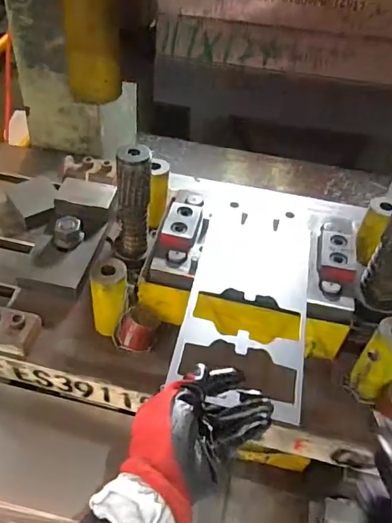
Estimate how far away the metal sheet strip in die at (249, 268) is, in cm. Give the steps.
Edge pixels: (307, 221), (275, 417)
Physical size ≈ 22.0 cm
Apparent size = √((307 − 275)² + (417 − 221)²) = 199 px
Focal length ≈ 480 px
Depth = focal length × physical size / apparent size = 480 × 22.0 / 199 = 53.1 cm
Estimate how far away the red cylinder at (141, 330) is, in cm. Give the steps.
Edge pixels: (146, 305), (128, 351)
Physical size ≈ 5.6 cm
Apparent size = √((146 − 128)² + (351 − 305)²) = 49 px
Depth = focal length × physical size / apparent size = 480 × 5.6 / 49 = 54.9 cm
